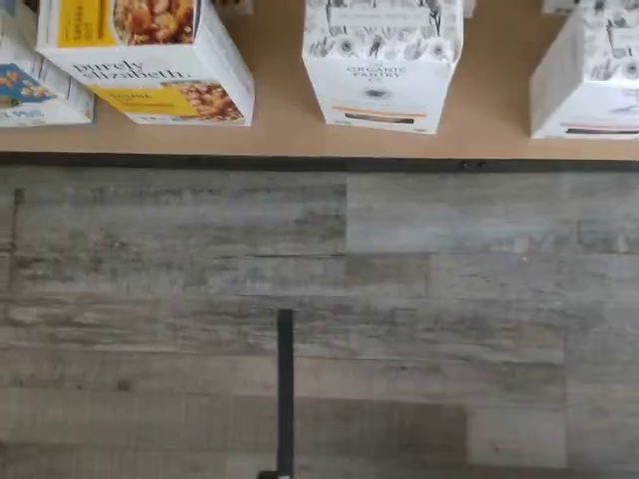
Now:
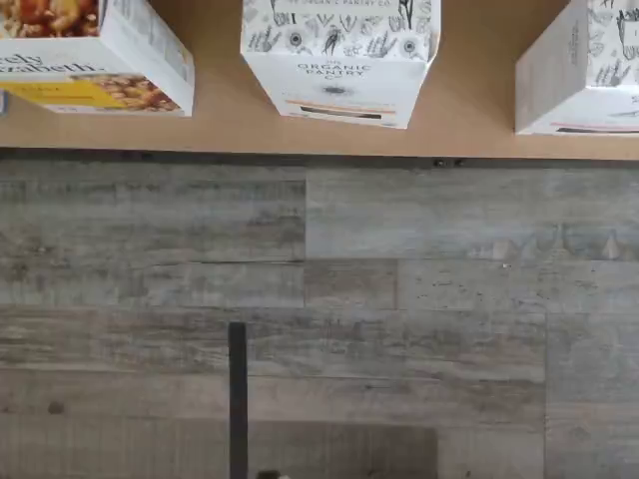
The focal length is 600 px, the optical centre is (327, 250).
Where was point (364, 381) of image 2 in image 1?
[399, 363]
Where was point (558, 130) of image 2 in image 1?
[567, 131]
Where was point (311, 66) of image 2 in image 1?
[357, 69]
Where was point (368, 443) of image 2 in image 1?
[403, 420]
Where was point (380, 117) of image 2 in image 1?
[413, 121]
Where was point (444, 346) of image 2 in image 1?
[472, 331]
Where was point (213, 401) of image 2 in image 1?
[262, 380]
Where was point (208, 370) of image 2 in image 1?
[259, 352]
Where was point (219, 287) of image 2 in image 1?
[269, 278]
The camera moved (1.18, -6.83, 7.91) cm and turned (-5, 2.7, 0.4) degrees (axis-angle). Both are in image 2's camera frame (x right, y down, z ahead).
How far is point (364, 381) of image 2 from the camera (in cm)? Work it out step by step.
In image 1: (399, 363)
Lens distortion: small
Corrected for the turn = (399, 363) rotated by (5, -2.7, -0.4) degrees = (370, 309)
Shift in y = 309 - 381 = -72 px
Pixels from centre = 309 - 250 = 59 px
Depth = (focal length * move down - pixels from centre * move ahead) / shift = (600 * (-6.83) - 59 * 7.91) / (-72) = (-4098 - 466.69) / (-72) = -4564.69 / (-72) = 63.4 cm
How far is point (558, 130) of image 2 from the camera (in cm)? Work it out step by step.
In image 1: (567, 131)
Lens distortion: small
Corrected for the turn = (567, 131) rotated by (5, -2.7, -0.4) degrees = (538, 77)
Shift in y = 77 - 130 = -53 px
Pixels from centre = 77 - 250 = -173 px
Depth = (focal length * move down - pixels from centre * move ahead) / shift = (600 * (-6.83) - (-173) * 7.91) / (-53) = (-4098 - (-1368.43)) / (-53) = -2729.57 / (-53) = 51.5 cm
